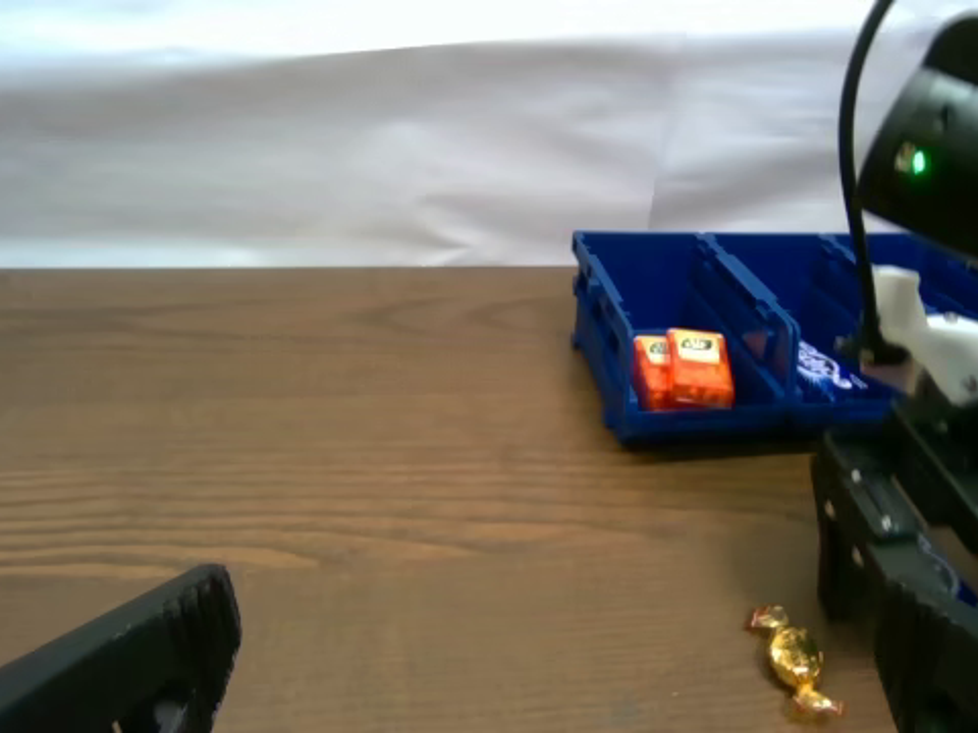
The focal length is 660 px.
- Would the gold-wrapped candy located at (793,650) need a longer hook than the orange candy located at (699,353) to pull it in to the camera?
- no
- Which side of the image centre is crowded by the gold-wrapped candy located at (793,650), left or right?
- right
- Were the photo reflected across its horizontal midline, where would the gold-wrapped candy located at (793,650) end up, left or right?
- right
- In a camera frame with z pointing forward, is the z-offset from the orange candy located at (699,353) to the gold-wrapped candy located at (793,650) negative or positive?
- negative
